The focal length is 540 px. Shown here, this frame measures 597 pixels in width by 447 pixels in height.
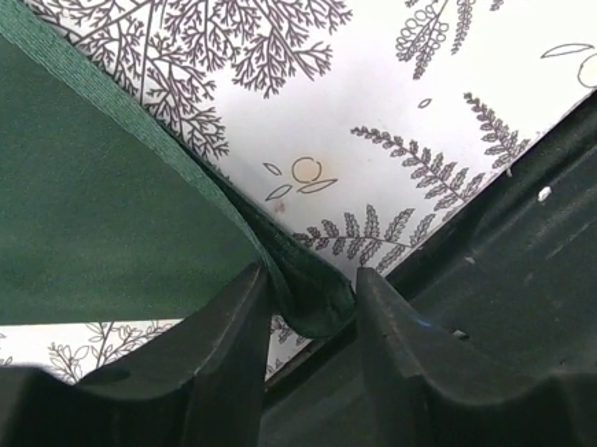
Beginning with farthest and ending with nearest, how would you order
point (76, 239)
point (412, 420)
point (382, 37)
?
point (76, 239) → point (382, 37) → point (412, 420)

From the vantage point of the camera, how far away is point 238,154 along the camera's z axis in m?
0.136

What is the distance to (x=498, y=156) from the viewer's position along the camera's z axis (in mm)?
136

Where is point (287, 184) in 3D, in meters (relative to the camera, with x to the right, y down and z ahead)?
(-0.003, -0.010, 0.140)

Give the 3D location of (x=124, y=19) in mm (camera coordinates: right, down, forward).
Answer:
(-39, -46, 121)

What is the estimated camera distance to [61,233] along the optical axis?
0.469ft

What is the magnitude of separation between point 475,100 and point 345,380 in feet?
0.317

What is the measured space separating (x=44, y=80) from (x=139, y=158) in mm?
27

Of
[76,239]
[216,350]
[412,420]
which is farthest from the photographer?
[76,239]

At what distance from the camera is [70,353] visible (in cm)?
16.8

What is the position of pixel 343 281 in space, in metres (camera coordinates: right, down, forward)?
(0.013, 0.016, 0.151)

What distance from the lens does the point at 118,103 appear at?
0.415 feet

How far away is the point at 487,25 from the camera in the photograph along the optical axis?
0.120 m

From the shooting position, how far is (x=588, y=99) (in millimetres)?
129

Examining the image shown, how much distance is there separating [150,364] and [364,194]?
77 millimetres

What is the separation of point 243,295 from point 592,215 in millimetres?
97

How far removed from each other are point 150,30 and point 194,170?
0.111 ft

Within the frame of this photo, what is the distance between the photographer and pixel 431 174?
0.138 metres

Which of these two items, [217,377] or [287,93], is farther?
[287,93]

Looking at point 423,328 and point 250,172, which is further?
point 250,172

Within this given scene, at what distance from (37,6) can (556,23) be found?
0.118 meters

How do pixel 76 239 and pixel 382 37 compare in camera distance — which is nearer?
pixel 382 37

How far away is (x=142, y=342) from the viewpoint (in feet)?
0.544
